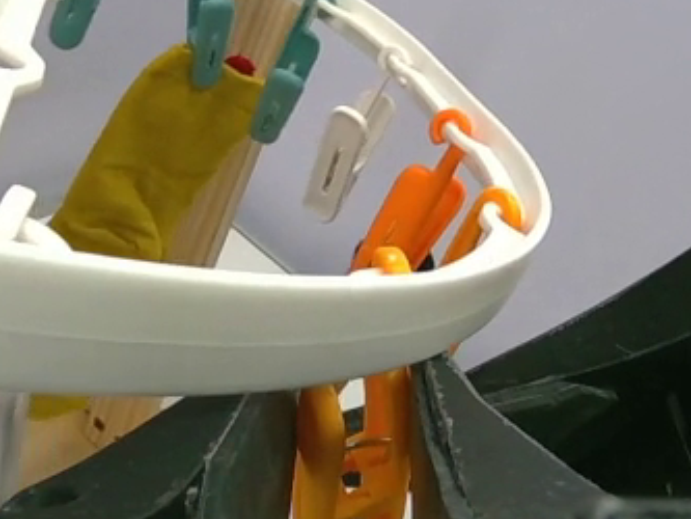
- Which is nearer to the camera, would you say: pixel x=38, y=368 or pixel x=231, y=266?
= pixel x=38, y=368
- Depth estimate for pixel x=685, y=426, please. Report lengths in millimeters. Number only.
= 183
- What is the distance between the camera and pixel x=565, y=233, in millimeters? Number only.
= 798
- Distance to pixel x=609, y=468 exceeds distance to pixel x=46, y=370 by how much, in millimeters? Number only.
= 107
- distance camera pixel x=177, y=416
Report lengths in millimeters. Number only.
= 102
- Pixel x=177, y=416 and pixel x=231, y=266: distance, in millimeters? Number only.
= 792
